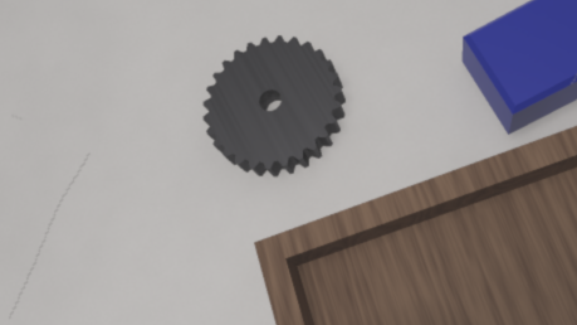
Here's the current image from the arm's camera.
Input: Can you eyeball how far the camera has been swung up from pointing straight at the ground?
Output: approximately 26 deg
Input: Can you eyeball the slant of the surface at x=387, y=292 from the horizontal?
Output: approximately 0 deg
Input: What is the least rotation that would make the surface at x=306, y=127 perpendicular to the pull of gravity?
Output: approximately 0 deg
